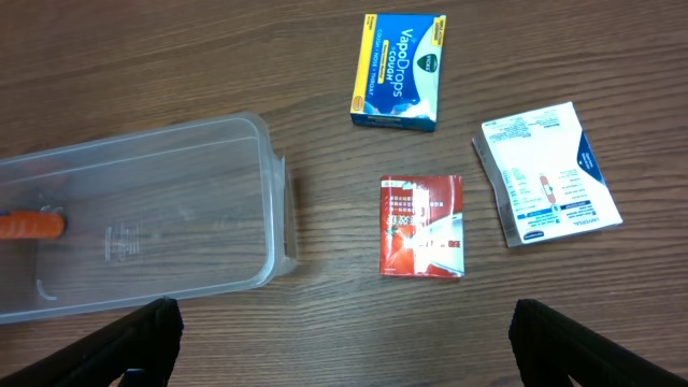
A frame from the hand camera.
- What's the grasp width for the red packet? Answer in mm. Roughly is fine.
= 68
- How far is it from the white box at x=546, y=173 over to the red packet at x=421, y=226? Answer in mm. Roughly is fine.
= 110
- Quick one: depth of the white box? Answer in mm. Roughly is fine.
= 284
